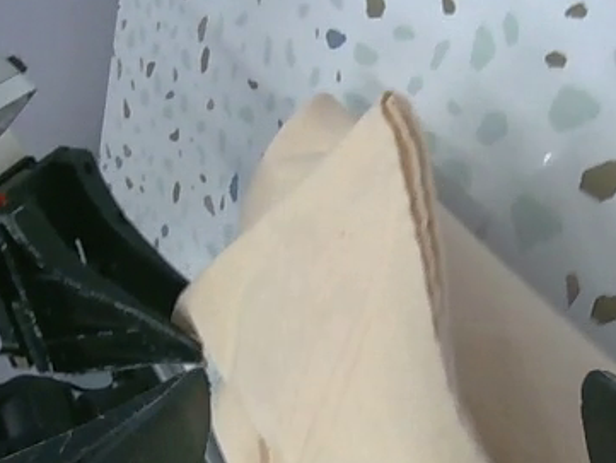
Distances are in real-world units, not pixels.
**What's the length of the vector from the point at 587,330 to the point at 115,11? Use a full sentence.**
The Euclidean distance from the point at 587,330 to the point at 115,11 measures 61 cm.

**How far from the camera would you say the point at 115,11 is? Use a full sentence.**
From where the picture was taken, the point at 115,11 is about 73 cm away.

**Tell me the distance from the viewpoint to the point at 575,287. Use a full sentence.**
In this image, the depth of the point at 575,287 is roughly 27 cm.

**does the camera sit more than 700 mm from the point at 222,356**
no

